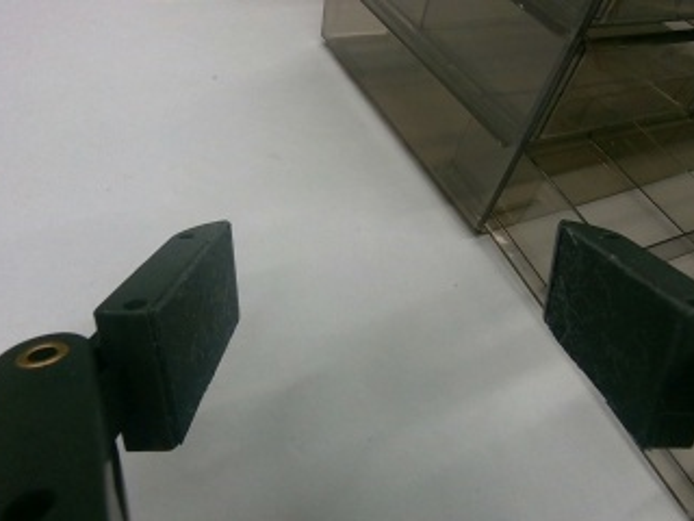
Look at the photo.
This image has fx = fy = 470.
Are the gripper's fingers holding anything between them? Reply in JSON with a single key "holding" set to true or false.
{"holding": false}
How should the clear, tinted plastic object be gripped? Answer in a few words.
Gently, to avoid cracking or scratching it.
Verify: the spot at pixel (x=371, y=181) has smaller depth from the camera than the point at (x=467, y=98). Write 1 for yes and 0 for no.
0
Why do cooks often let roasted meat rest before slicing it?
Resting helps the meat keep more of its juices when it is cut.
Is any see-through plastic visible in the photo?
Yes, there is a see-through, smoky-tinted plastic object at the upper right.
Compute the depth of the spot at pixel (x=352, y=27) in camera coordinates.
Approximately 8.0 in.
